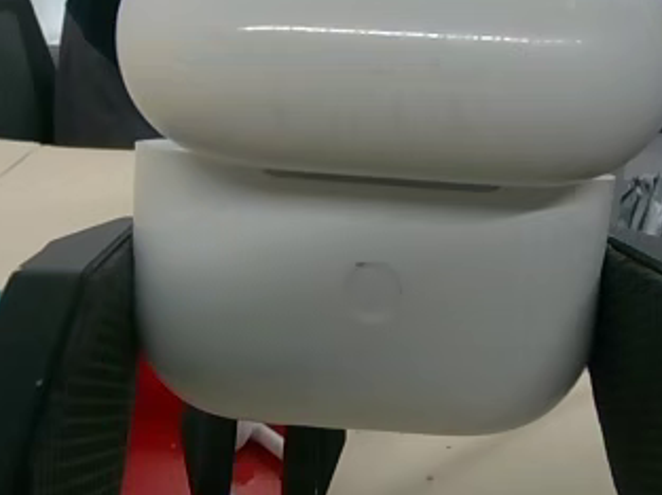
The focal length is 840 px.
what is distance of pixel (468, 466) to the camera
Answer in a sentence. It's about 360 mm away.
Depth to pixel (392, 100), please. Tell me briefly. Depth: 77 mm.
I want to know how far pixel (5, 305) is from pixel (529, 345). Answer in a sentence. It comes to 51 mm.
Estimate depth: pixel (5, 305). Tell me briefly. Close to 75 mm.
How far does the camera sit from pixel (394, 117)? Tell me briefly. Roughly 77 mm.
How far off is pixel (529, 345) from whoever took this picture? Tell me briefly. Around 87 mm.
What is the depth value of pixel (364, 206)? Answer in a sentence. I'd estimate 84 mm.
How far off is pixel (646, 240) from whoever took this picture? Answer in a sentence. It's roughly 95 mm from the lens.
